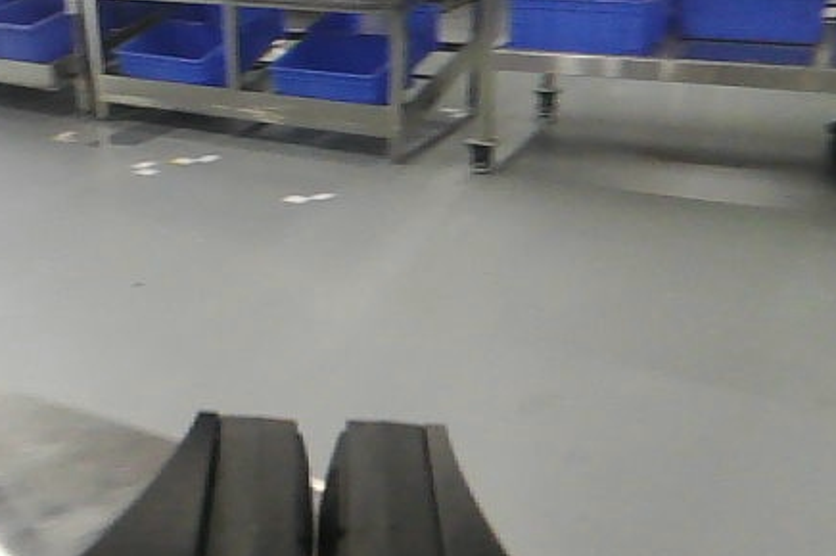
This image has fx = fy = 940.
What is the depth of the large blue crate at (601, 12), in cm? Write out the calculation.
True size ≈ 43.8 cm
Edge pixels: (510, 8), (669, 15)
Apparent size = √((669 − 510)² + (15 − 8)²) = 159 px
Distance = focal length × true size / apparent size = 940 × 43.8 / 159 = 258.9 cm
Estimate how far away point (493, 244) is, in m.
2.350
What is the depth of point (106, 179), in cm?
285.3
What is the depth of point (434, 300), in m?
2.094
